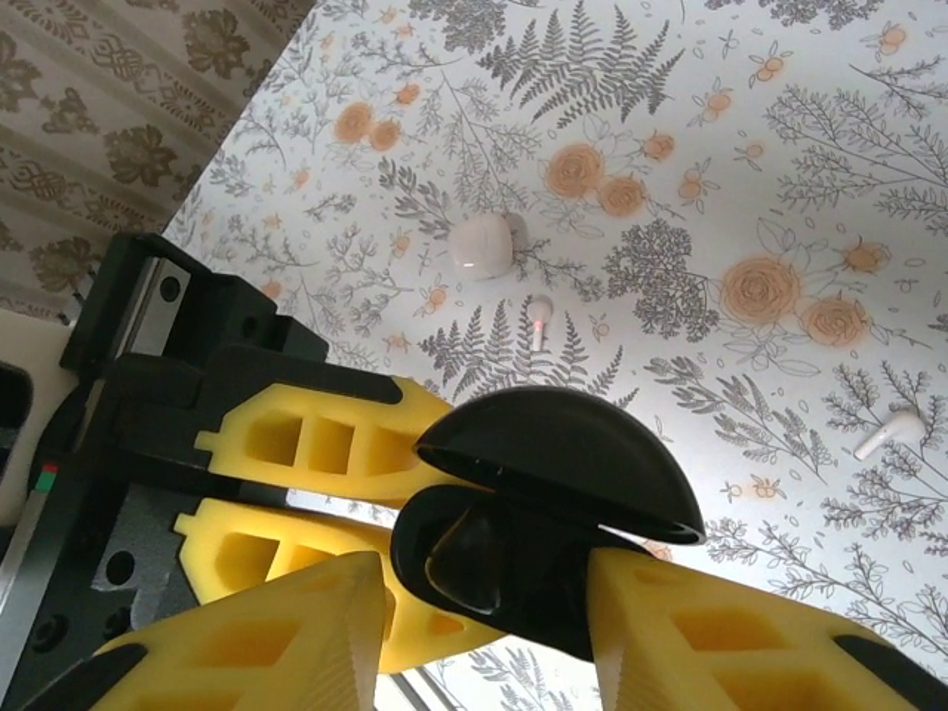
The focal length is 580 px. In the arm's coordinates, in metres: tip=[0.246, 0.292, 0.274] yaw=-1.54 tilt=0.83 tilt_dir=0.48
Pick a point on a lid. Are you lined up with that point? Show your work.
Lid: at (557, 448)
Where the gripper would land, going straight down: (485, 575)
Error right in the picture ≈ 0.016 m
Error up in the picture ≈ 0.019 m
Picture right, in the arm's axes = (cos(yaw), sin(yaw)) = (cos(-1.54), sin(-1.54)) = (0.031, -1.000)
Picture up, in the arm's axes = (-sin(yaw), cos(yaw)) = (1.000, 0.031)
Move = error right · picture right + error up · picture up = 0.016 · (0.031, -1.000) + 0.019 · (1.000, 0.031) = (0.019, -0.015) m
Target = tip + move = (0.246, 0.292) + (0.019, -0.015) = (0.265, 0.277) m
Distance to move = √(0.019² + (-0.015)²) = 0.024 m
Lined up (within 0.02 m)? 0.024 ≥ 0.02, so no
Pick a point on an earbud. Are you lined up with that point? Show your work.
Earbud: at (907, 428)
Where the gripper would land, going straight down: (485, 575)
Error right in the picture ≈ 0.115 m
Error up in the picture ≈ 0.050 m
Picture right, in the arm's axes = (cos(yaw), sin(yaw)) = (cos(-1.54), sin(-1.54)) = (0.031, -1.000)
Picture up, in the arm's axes = (-sin(yaw), cos(yaw)) = (1.000, 0.031)
Move = error right · picture right + error up · picture up = 0.115 · (0.031, -1.000) + 0.050 · (1.000, 0.031) = (0.054, -0.113) m
Target = tip + move = (0.246, 0.292) + (0.054, -0.113) = (0.300, 0.179) m
Distance to move = √(0.054² + (-0.113)²) = 0.125 m
Lined up (within 0.02 m)? 0.125 ≥ 0.02, so no
